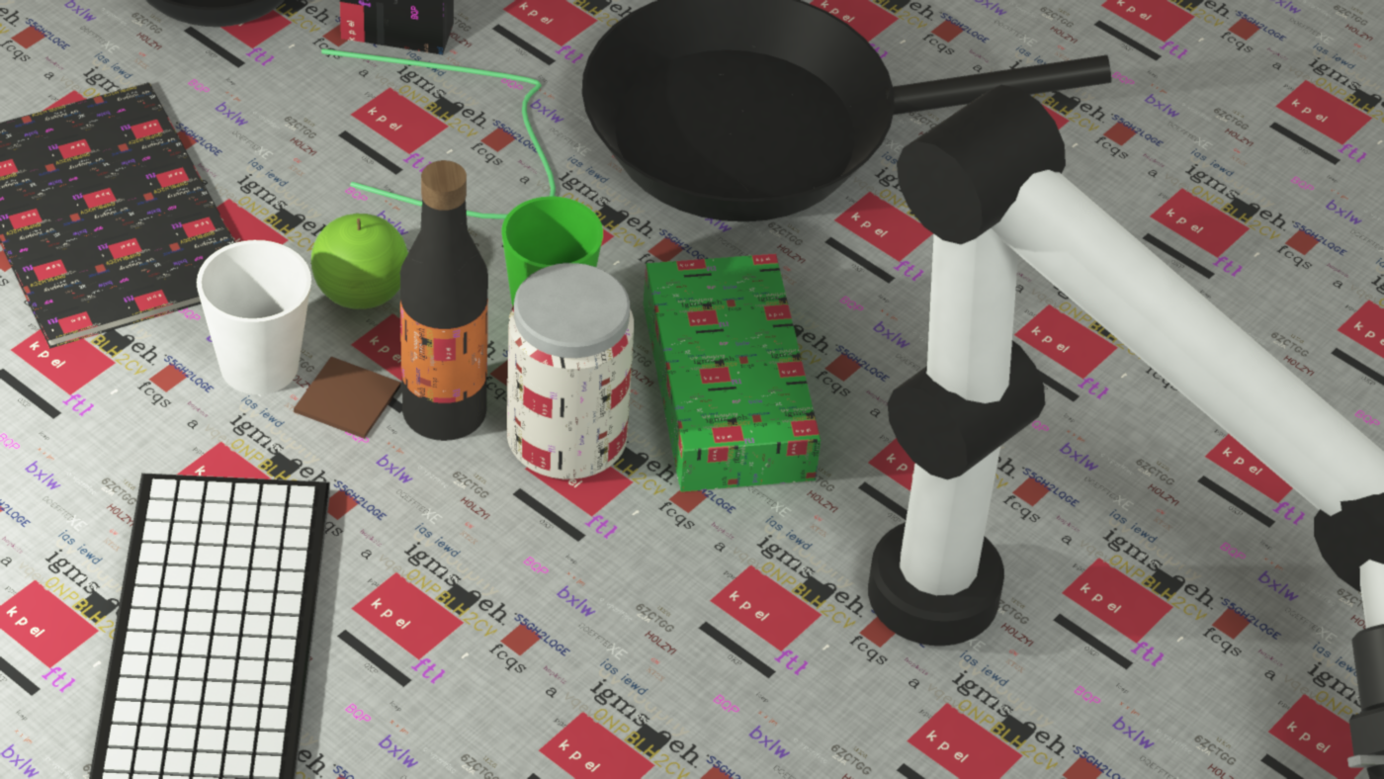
**Question:** The surface at [213, 476] — depth? Reply in plain English.
**Answer:** 2.28 metres or so.

**Question:** Give the depth of the surface at [1060, 297] relative to the camera. Reply in plain English.
**Answer:** The depth is 2.46 metres.

**Question:** depth of the book @ [104, 215]
Reply in plain English.
**Answer:** Somewhere near 2.45 metres.

**Question:** Let me check the distance from the surface at [727, 169] to the jar @ [569, 371]. Reply in plain English.
**Answer:** 0.36 metres

**Question:** Find the distance between the book @ [104, 215] and the tile @ [347, 397]. Reply in plain English.
**Answer:** Roughly 0.26 metres.

